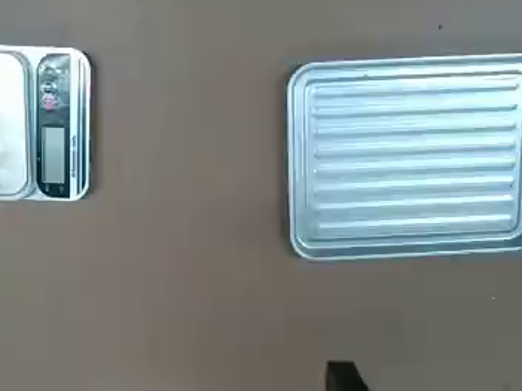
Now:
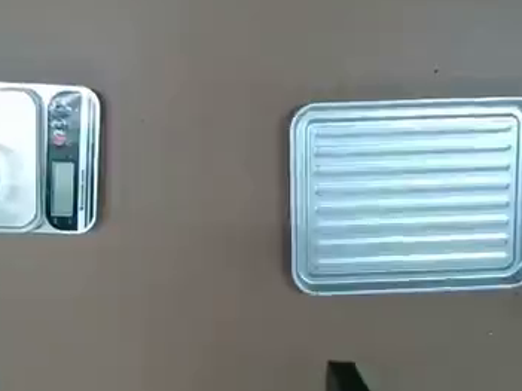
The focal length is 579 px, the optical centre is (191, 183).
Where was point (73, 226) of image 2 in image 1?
[65, 193]
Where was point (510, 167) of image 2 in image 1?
[516, 126]
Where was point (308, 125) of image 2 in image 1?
[307, 86]
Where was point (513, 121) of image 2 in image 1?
[520, 78]
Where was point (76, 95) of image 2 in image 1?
[65, 58]
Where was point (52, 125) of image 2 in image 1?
[41, 89]
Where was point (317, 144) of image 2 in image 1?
[316, 106]
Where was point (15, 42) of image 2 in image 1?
[0, 2]
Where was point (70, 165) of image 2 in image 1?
[61, 130]
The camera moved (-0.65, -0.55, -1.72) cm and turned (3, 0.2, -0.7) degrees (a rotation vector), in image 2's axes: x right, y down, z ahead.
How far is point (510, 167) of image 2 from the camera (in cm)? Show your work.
Match in image 1: (516, 126)
Lens distortion: small
Without the rotation = (516, 126) rotated by (-3, -0.2, 0.7) degrees = (513, 160)
Disparity in y = 160 − 167 = -7 px, too small to triangulate
Depth ≈ 59.2 cm
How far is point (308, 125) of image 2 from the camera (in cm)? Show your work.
Match in image 1: (307, 86)
Lens distortion: small
Without the rotation = (307, 86) rotated by (-3, -0.2, 0.7) degrees = (305, 118)
Disparity in y = 118 − 125 = -7 px, too small to triangulate
Depth ≈ 57.7 cm
